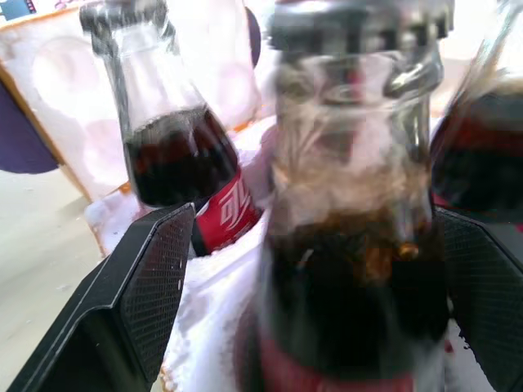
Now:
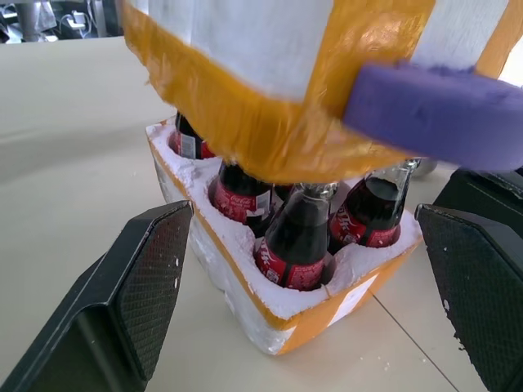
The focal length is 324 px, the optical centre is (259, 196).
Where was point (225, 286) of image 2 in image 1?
out of view
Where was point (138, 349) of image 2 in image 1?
on the gripper
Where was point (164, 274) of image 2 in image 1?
on the gripper
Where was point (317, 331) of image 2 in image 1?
out of view
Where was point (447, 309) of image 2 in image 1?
on the gripper
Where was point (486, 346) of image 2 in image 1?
on the gripper
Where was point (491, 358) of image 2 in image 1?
on the gripper
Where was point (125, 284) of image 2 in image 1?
on the gripper
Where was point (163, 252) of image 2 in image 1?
on the gripper
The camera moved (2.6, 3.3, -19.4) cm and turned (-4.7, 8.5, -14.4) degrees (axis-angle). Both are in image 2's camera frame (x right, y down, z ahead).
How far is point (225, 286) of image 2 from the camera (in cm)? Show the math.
Same point in image 1: out of view, so can't triangulate
Depth ≈ 29.3 cm
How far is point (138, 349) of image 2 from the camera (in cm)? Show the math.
Same point in image 1: it moves with the camera, so can't triangulate
Depth ≈ 6.4 cm
